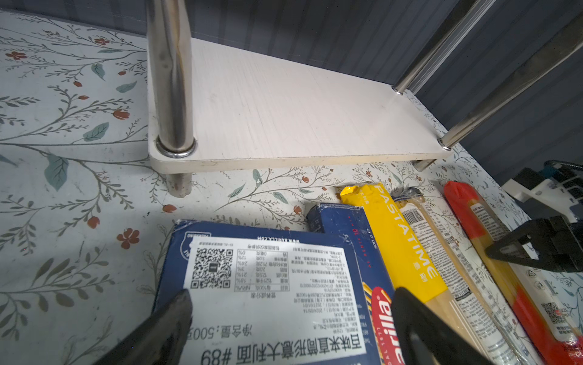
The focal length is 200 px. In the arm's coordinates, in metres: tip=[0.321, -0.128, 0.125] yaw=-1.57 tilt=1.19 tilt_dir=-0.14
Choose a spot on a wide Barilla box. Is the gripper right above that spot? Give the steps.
Wide Barilla box: at (274, 285)
Spot straight below the gripper: (268, 316)
Offset right in the image ≈ 0.002 m
Offset up in the image ≈ 0.015 m
Image right, in the arm's axes = (cos(yaw), sin(yaw)) = (cos(-1.57), sin(-1.57)) = (0.001, -1.000)
Image up, in the arm's axes = (-sin(yaw), cos(yaw)) = (1.000, 0.001)
Move = offset right * image right + offset up * image up = 0.002 * (0.001, -1.000) + 0.015 * (1.000, 0.001) = (0.015, -0.002) m
New position = tip + move = (0.321, -0.128) + (0.015, -0.002) = (0.336, -0.130) m
Distance to move = sqrt(0.015^2 + (-0.002)^2) = 0.015 m
Lined up (within 0.02 m)? 0.015 < 0.02, so yes
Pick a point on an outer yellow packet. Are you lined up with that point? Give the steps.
Outer yellow packet: at (411, 270)
Spot straight below the gripper: (268, 316)
Offset right in the image ≈ 0.187 m
Offset up in the image ≈ 0.059 m
Image right, in the arm's axes = (cos(yaw), sin(yaw)) = (cos(-1.57), sin(-1.57)) = (0.001, -1.000)
Image up, in the arm's axes = (-sin(yaw), cos(yaw)) = (1.000, 0.001)
Move = offset right * image right + offset up * image up = 0.187 * (0.001, -1.000) + 0.059 * (1.000, 0.001) = (0.059, -0.187) m
New position = tip + move = (0.321, -0.128) + (0.059, -0.187) = (0.380, -0.315) m
Distance to move = sqrt(0.059^2 + (-0.187)^2) = 0.196 m
Lined up (within 0.02 m)? 0.196 >= 0.02, so no
